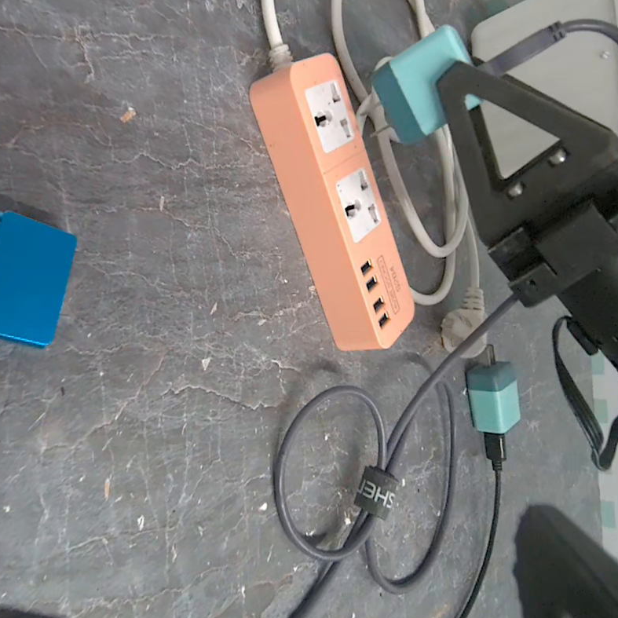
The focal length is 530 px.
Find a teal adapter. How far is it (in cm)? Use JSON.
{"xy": [405, 81], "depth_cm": 25.9}
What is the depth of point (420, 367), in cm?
38.0
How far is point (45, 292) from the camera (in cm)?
18.4
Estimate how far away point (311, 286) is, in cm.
30.3
